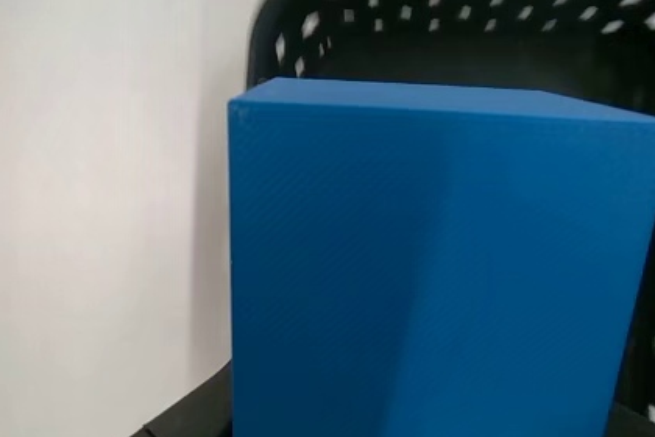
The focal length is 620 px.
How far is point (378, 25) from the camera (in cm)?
25.3
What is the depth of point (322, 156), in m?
0.058
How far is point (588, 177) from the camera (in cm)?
5.7
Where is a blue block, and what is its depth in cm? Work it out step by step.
Location: (442, 241)
Edge pixels: (234, 362), (618, 362)
Size in the image = 618 - 234 = 384 px
Actual size: about 4.0 cm
Distance from the camera = focal length * actual size / size in the image = 620 * 4.0 / 384 = 6.5 cm
